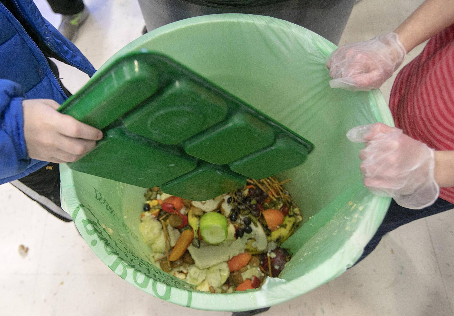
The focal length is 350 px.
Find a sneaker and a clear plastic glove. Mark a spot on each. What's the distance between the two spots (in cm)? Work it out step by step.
Sneaker: pixel (72, 23), depth ≈ 113.2 cm
Clear plastic glove: pixel (396, 165), depth ≈ 46.8 cm
Gap across the image ≈ 84.6 cm
Depth gap = 113.2 − 46.8 = 66.4 cm
Total distance = √(gap across the image² + depth gap²) = √(84.6² + 66.4²) = 107.5 cm
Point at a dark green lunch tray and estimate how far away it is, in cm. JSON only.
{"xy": [177, 131], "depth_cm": 43.8}
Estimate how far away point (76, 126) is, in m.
0.404
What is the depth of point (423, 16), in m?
0.506
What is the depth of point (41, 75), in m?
0.585
